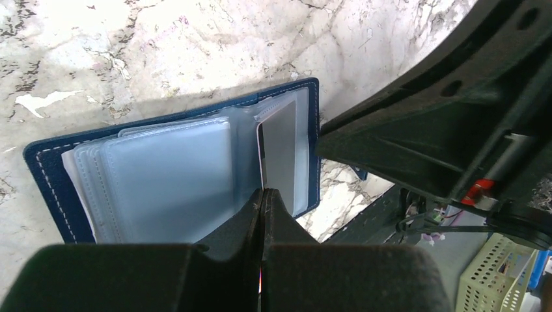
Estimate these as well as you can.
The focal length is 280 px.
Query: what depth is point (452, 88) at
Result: 12.5 centimetres
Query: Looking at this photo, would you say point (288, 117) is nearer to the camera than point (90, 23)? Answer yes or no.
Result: no
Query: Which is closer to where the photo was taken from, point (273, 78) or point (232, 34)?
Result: point (232, 34)
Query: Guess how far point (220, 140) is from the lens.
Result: 14.5 centimetres
